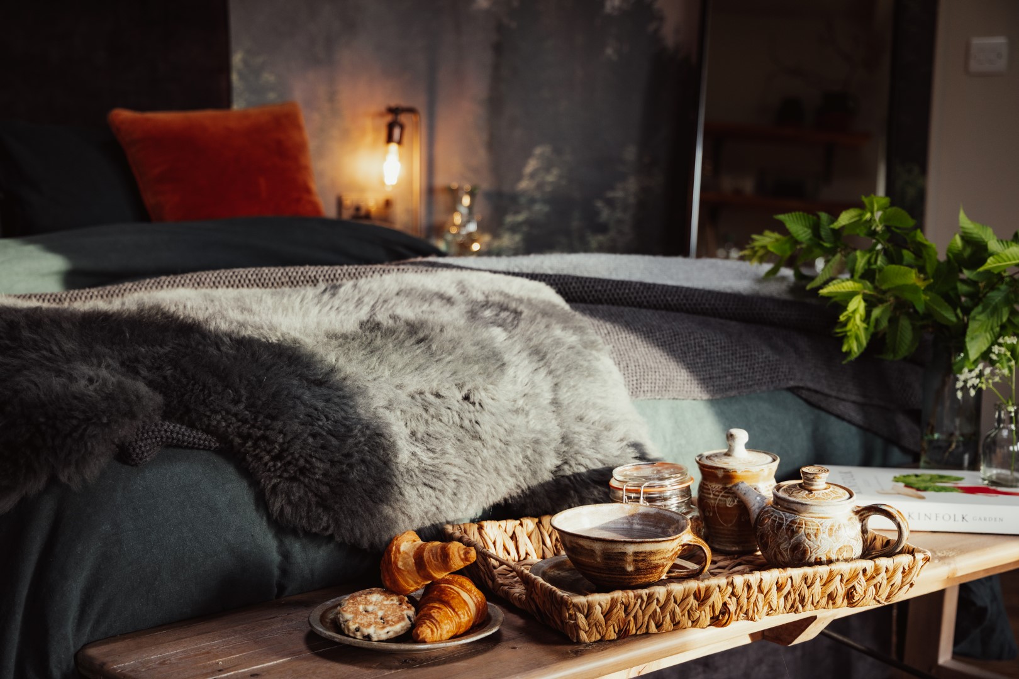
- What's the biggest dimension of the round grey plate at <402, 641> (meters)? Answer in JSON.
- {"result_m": 0.17}
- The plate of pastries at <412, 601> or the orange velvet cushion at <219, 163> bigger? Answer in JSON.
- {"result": "orange velvet cushion"}
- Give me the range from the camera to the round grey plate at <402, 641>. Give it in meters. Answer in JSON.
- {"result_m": 1.33}
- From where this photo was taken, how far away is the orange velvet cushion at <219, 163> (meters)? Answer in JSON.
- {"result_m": 3.02}
